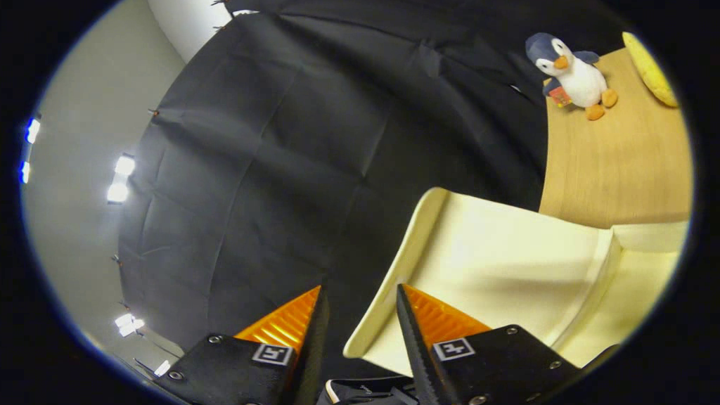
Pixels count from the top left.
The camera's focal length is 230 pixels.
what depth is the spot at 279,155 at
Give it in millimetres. 677
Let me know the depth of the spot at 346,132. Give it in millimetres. 707
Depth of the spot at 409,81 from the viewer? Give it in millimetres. 704
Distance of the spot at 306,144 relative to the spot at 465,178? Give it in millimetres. 569
